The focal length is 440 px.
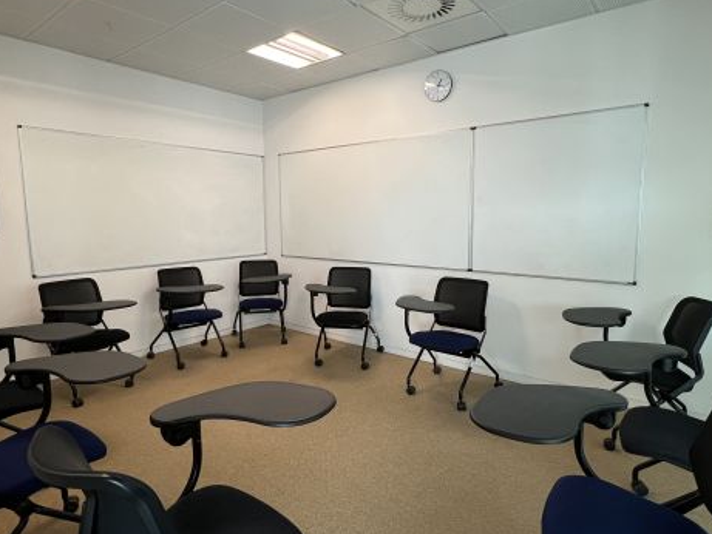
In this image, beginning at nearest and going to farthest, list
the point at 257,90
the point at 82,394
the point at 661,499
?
the point at 661,499
the point at 82,394
the point at 257,90

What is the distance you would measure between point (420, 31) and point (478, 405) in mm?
3089

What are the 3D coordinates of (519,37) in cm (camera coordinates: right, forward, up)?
(135, 360, 189)

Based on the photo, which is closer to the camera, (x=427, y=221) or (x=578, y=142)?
(x=578, y=142)

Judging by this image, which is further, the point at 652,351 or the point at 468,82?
the point at 468,82

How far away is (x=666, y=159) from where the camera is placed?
3.04 meters

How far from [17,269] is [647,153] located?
5.09 metres

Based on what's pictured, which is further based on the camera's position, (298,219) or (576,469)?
(298,219)

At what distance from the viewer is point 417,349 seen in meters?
4.58

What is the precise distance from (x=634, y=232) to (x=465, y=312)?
1.42 m

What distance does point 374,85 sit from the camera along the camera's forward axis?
14.9ft

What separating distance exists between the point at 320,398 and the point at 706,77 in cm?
324

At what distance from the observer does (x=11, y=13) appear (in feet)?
10.5

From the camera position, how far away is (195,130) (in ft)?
16.4

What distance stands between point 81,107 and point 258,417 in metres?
3.95

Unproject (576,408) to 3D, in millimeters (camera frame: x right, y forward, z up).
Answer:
(834, 1653, -533)

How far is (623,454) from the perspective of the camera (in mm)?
2708

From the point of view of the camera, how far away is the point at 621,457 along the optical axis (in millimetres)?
2681

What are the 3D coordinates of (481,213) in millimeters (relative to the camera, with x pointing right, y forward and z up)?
(1134, 3955, 481)

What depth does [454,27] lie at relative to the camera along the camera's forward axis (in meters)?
3.49

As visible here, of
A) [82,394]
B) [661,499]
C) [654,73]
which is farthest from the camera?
[82,394]

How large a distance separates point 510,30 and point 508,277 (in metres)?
2.03

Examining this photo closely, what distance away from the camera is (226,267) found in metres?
5.41
